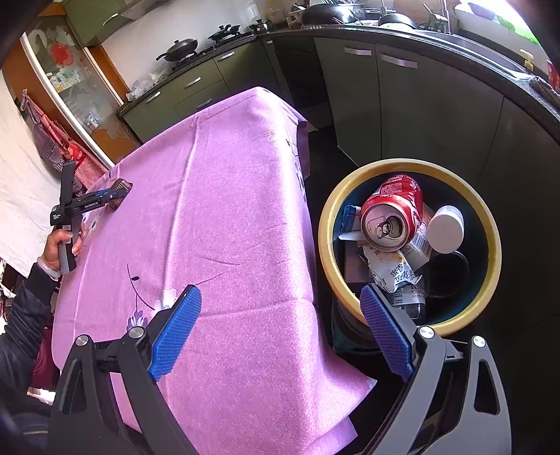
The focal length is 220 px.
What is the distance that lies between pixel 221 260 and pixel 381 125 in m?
0.731

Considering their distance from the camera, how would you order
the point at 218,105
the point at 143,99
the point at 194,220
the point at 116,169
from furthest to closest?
the point at 143,99
the point at 116,169
the point at 218,105
the point at 194,220

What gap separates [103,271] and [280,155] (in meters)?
0.332

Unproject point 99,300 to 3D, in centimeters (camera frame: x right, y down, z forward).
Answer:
(-27.4, 10.6, 23.3)

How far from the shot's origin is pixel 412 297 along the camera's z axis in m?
0.235

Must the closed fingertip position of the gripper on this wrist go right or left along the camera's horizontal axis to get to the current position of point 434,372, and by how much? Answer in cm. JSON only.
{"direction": "right", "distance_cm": 5.0}

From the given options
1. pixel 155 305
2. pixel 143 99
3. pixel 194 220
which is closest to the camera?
pixel 155 305

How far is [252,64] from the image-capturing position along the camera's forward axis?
133.1 cm

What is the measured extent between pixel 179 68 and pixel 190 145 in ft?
5.286

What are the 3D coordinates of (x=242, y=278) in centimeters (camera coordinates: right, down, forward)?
(-3.1, 4.1, 18.4)

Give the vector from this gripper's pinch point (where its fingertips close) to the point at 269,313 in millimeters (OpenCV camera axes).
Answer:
(-8, 27, 31)

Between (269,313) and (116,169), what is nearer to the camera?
(269,313)

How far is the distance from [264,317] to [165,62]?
2.325 meters

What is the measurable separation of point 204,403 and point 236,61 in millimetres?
1883

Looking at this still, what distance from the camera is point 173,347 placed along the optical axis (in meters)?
0.075

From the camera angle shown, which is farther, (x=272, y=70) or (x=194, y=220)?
(x=272, y=70)

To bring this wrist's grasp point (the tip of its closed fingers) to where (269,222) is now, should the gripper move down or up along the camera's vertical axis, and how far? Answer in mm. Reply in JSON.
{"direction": "up", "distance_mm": 45}

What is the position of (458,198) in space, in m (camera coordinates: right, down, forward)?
(0.246, -0.045, 0.215)

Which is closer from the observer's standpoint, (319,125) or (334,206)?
(334,206)

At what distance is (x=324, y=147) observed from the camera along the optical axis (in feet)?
4.091

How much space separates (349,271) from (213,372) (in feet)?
0.651

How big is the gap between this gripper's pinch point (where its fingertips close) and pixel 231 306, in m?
0.066

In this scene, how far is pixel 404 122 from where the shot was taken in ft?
1.674

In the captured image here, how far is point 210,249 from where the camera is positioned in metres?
0.212

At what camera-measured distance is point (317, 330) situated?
16.4cm

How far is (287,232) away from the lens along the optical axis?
0.194 meters

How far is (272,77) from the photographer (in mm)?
1472
